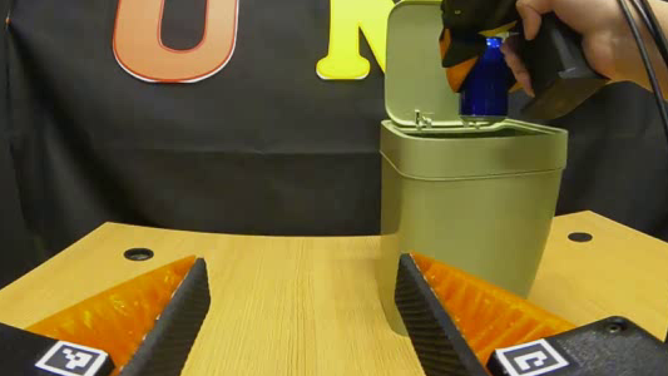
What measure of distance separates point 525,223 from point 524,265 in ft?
0.19

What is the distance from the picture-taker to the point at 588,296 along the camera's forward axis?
0.46 m

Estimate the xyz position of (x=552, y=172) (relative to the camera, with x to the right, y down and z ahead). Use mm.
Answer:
(219, -6, 363)

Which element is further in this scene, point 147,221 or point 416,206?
point 147,221

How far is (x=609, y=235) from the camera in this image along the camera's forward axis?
652mm

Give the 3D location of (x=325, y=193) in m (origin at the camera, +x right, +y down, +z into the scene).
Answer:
(-0.017, 0.014, 0.802)

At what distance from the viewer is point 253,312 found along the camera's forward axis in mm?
483

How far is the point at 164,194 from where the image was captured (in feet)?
2.49

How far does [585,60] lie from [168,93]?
27.72 inches

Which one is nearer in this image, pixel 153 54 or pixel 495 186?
pixel 495 186

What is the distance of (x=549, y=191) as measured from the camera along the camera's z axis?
37.2 cm

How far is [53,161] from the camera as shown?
27.74 inches

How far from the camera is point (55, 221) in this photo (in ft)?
2.42

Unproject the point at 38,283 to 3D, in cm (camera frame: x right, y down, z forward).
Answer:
(-40.0, 18.3, 43.9)

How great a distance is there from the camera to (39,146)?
68.9 cm

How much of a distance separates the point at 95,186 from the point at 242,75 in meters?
0.41

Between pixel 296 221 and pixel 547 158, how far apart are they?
541 mm

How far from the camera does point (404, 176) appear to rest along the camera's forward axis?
383mm

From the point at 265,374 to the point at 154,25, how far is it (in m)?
0.71

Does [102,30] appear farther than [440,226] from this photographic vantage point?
Yes

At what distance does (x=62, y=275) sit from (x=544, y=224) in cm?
62.9
